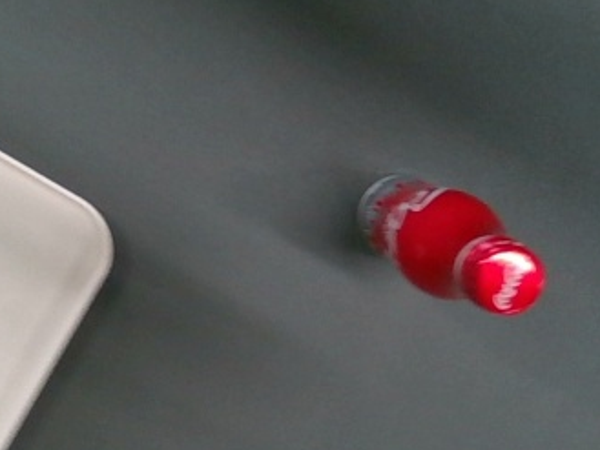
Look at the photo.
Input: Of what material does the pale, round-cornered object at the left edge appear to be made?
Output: Plastic
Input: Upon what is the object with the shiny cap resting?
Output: It is resting on a plain dark grey surface.
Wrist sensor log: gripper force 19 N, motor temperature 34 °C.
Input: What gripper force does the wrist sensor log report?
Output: The reported gripper force is 19 N.
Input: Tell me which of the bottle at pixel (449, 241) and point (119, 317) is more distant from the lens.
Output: Between the bottle at pixel (449, 241) and point (119, 317), the object deeper in the scene is point (119, 317).
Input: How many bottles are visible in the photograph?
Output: One bottle
